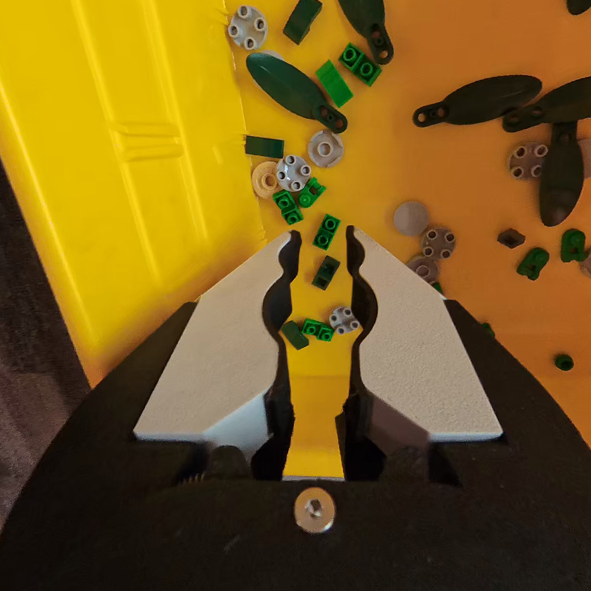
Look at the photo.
Input: Find the depth of the surface at (237, 372). Tell me briefly.
Output: The range from the camera to the surface at (237, 372) is 7.9 cm.
Input: Give me the range from the camera to the surface at (455, 183). Tell me briefly.
Output: Looking through the camera, the surface at (455, 183) is about 14.5 cm away.
Input: What's the distance from my viewpoint to the surface at (141, 228)? Tell me briefly.
Output: From where the picture was taken, the surface at (141, 228) is about 10.2 cm away.
Input: What distance is there between the surface at (517, 268) and the surface at (237, 372)? Tell me briefly.
Output: The 3D distance between the surface at (517, 268) and the surface at (237, 372) comes to 14.0 cm.
Input: how far away is the surface at (165, 111) from the surface at (455, 183)
Tell me briefly.
Output: The distance from the surface at (455, 183) to the surface at (165, 111) is 11.6 cm.
Input: How much distance separates the camera from the surface at (517, 268)? Tell me briefly.
Output: From the lens, the surface at (517, 268) is about 15.4 cm away.
Input: Report the depth value at the surface at (187, 204). Tell me briefly.
Output: In camera coordinates, the surface at (187, 204) has a depth of 12.0 cm.
